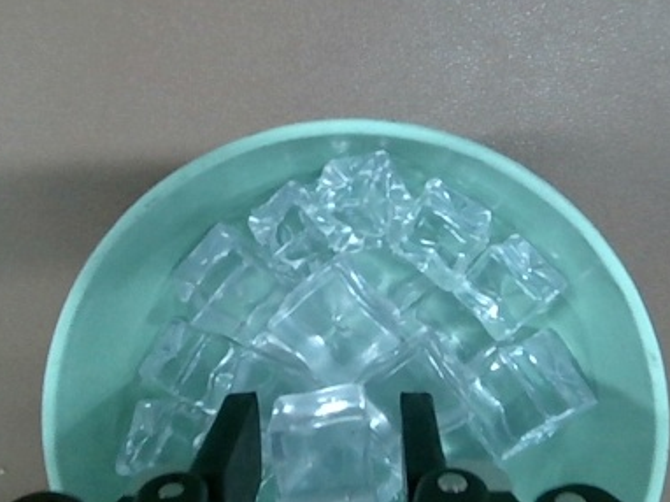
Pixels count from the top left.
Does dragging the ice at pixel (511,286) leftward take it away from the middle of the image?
no
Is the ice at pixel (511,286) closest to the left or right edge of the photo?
right
